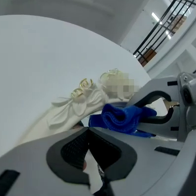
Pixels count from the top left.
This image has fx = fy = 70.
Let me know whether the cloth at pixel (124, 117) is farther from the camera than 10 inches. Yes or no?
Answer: No.
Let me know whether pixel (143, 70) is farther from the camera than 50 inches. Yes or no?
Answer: No.
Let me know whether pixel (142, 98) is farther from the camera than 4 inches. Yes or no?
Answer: Yes.
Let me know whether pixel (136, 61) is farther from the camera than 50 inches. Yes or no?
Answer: No.
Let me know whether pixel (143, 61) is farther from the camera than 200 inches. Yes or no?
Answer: No.
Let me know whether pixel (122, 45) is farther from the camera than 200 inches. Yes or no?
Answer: No.
